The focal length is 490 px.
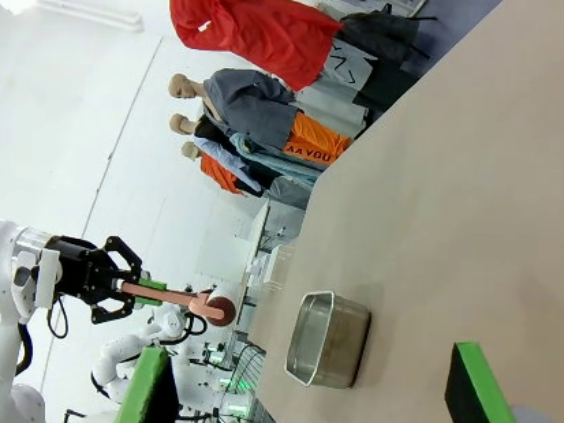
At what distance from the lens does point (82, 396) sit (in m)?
3.574

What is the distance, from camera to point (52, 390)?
11.538 feet

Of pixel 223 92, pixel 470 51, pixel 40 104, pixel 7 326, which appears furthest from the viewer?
pixel 40 104

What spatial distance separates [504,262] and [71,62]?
4091mm

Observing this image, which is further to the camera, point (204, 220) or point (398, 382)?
point (204, 220)

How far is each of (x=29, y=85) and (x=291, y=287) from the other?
3.433m

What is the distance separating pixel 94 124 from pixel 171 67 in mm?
802

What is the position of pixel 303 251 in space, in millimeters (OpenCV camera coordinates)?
(51, 95, 1166)

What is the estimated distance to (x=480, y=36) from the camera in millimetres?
548

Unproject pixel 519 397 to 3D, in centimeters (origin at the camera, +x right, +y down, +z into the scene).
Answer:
(15.9, 12.6, 29.2)

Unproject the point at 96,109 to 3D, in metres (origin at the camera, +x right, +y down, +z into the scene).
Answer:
(-1.504, -0.820, 3.757)

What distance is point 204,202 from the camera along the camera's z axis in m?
3.947

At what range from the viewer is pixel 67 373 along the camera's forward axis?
11.717 feet

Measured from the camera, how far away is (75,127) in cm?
368.8

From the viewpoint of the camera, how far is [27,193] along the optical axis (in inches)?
138.28

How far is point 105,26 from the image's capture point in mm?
3866

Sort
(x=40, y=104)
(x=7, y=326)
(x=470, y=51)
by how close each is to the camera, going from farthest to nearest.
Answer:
(x=40, y=104), (x=7, y=326), (x=470, y=51)

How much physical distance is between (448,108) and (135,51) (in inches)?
151.19

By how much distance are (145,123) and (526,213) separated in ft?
12.484

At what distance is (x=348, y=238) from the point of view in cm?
84.1

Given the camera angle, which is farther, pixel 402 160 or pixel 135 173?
pixel 135 173

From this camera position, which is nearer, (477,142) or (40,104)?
(477,142)

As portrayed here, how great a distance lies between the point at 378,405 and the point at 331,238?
482 mm
